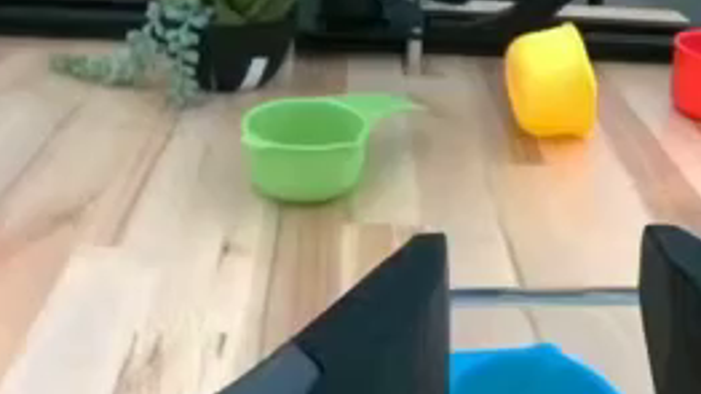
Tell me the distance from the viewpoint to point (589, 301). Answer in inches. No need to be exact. 17
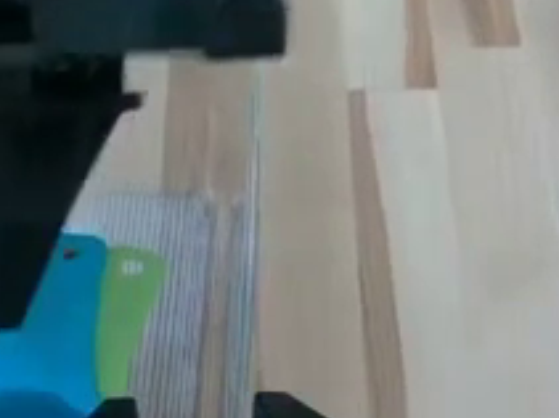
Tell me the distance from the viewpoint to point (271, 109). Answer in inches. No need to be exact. 18
